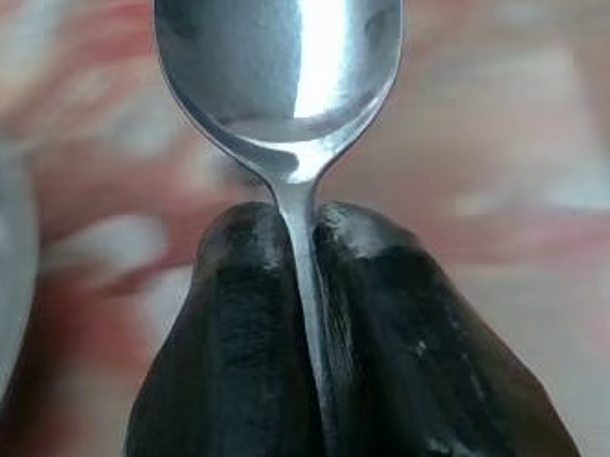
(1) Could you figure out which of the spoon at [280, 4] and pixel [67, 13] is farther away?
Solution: pixel [67, 13]
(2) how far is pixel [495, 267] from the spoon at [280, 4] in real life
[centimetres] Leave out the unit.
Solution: 9.2
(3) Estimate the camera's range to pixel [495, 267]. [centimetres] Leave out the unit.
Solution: 18.1
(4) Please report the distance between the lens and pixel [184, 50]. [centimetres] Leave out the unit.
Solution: 11.9
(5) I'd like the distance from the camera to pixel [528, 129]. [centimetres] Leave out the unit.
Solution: 20.1
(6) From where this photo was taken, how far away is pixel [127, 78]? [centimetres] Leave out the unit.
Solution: 26.1
